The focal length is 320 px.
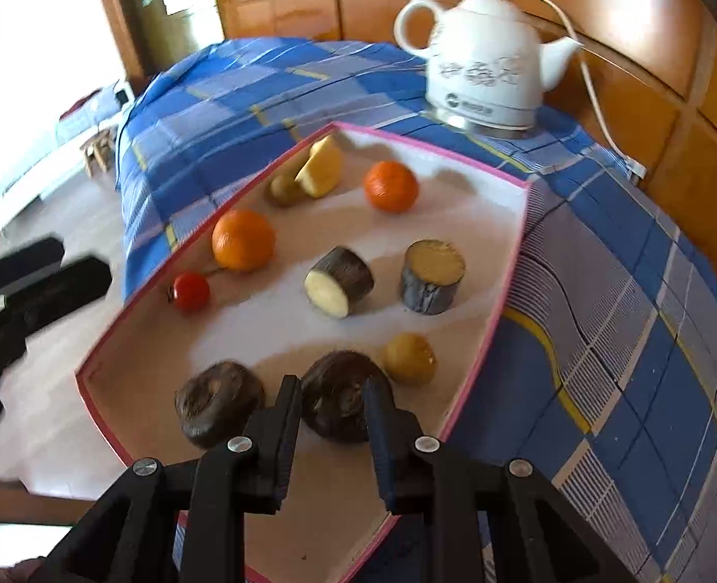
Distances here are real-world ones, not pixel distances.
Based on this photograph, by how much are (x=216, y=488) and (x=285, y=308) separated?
0.135 meters

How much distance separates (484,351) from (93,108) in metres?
2.239

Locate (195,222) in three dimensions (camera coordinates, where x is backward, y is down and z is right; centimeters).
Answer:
(-23.5, -5.9, -13.6)

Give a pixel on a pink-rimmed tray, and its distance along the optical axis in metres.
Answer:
(467, 337), 0.173 metres

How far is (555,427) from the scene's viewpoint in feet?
0.470

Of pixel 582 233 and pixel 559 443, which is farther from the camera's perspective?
pixel 582 233

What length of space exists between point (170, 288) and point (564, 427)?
25.4 cm

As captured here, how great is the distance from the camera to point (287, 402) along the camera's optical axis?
0.317ft

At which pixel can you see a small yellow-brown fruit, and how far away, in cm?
[410, 358], 14.5 cm

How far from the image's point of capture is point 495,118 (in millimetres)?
295

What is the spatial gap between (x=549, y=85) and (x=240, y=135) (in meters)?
0.367

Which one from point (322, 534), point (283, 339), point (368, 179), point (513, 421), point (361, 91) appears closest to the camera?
point (322, 534)

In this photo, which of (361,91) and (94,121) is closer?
(361,91)

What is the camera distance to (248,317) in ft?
0.599

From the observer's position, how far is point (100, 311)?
2.747ft

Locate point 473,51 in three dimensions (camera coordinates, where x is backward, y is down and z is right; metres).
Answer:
(-0.244, -0.251, 0.127)

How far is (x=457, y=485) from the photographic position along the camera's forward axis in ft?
0.201

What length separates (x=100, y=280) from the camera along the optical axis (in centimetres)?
8.7

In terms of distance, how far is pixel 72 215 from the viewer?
1170mm
